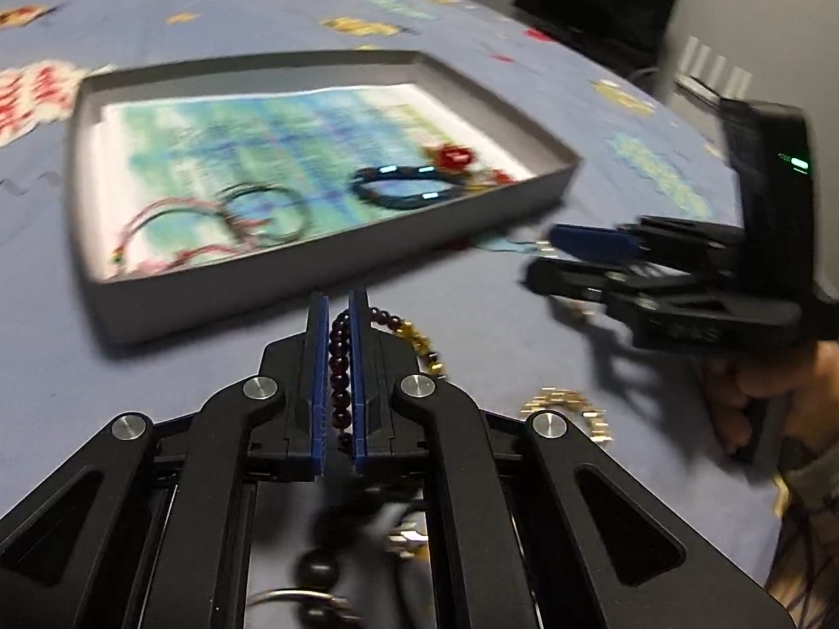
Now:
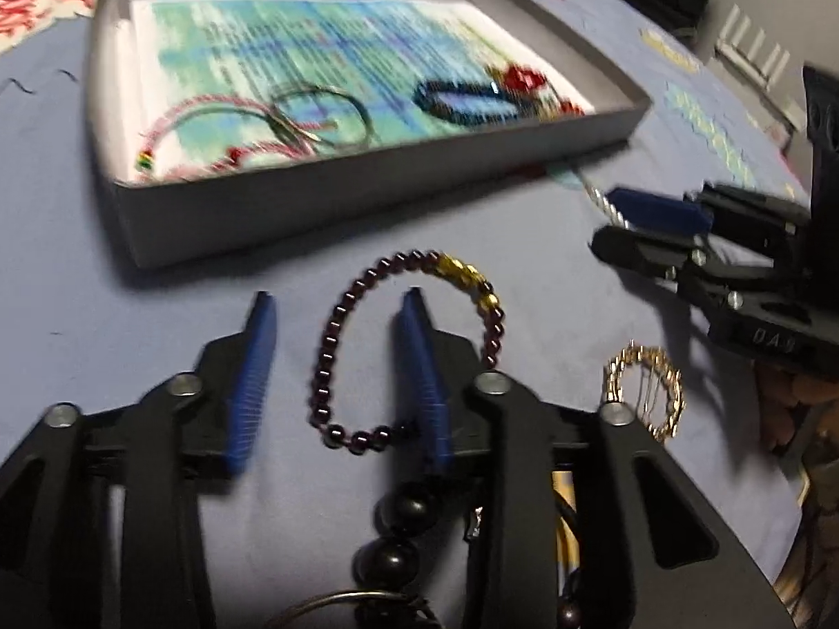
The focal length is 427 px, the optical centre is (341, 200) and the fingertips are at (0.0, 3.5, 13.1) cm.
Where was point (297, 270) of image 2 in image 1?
[243, 341]
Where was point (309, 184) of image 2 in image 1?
[252, 272]
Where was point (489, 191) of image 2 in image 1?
[416, 265]
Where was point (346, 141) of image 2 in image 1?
[286, 233]
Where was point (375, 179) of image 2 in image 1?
[311, 264]
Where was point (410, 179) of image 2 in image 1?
[342, 262]
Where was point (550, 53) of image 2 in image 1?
[487, 126]
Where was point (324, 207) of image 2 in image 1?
[261, 291]
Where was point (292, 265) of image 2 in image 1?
[239, 337]
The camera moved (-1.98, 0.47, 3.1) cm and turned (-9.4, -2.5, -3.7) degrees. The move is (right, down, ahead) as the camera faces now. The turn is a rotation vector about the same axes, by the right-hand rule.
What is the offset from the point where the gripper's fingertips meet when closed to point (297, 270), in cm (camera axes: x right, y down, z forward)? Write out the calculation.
In image 1: (243, 341)
Lens distortion: too large to triangulate
Estimated depth ~ 12.9 cm
Right of the camera = (x - centre x) * depth / focal length = (297 - 341) * 12.9 / 427 = -1.3 cm
Down from the camera = (y - centre y) * depth / focal length = (270 - 200) * 12.9 / 427 = 2.1 cm
Offset = (right, down, depth) - fingertips = (-1.3, 2.1, 12.9) - (0.0, 3.5, 13.1) = (-1.3, -1.4, -0.2) cm
Between the fingers? maybe
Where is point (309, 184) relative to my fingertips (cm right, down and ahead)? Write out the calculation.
In image 1: (252, 272)
Lens distortion: too large to triangulate
Estimated depth ~ 12.1 cm
Right of the camera = (x - centre x) * depth / focal length = (309 - 341) * 12.1 / 427 = -0.9 cm
Down from the camera = (y - centre y) * depth / focal length = (184 - 200) * 12.1 / 427 = -0.5 cm
Offset = (right, down, depth) - fingertips = (-0.9, -0.5, 12.1) - (0.0, 3.5, 13.1) = (-0.9, -4.0, -1.0) cm
Between the fingers? no
